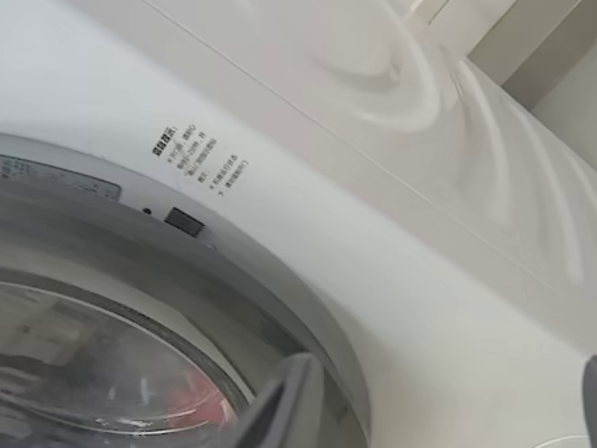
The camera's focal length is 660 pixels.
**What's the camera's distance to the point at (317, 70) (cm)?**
49.5 cm

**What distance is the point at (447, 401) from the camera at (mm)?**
490 mm

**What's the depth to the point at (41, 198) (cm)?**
37.5 cm

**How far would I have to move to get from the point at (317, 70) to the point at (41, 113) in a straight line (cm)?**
18.6 cm

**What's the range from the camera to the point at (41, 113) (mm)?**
398 mm

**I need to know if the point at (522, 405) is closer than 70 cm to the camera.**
Yes

